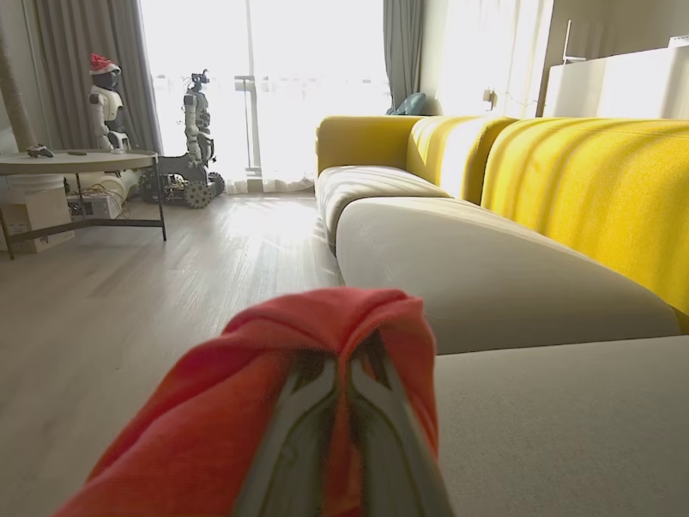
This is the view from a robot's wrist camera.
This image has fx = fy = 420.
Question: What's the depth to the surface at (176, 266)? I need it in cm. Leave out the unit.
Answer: 189.1

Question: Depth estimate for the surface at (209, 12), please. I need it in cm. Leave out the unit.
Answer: 337.0

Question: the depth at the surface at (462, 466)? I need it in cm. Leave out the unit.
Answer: 37.0

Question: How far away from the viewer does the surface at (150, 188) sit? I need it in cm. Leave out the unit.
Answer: 327.1

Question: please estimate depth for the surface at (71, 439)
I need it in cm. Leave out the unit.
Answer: 87.4

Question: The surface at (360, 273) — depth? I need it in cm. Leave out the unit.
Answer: 113.2

